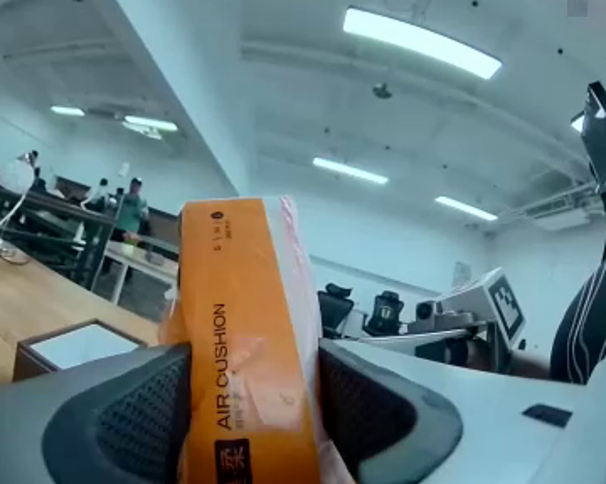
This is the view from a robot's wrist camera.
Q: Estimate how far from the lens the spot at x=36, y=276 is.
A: I'd say 0.58 m.
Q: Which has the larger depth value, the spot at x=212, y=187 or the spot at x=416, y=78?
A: The more distant is the spot at x=212, y=187.
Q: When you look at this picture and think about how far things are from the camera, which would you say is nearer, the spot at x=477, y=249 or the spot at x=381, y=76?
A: The spot at x=381, y=76, by the look of it.
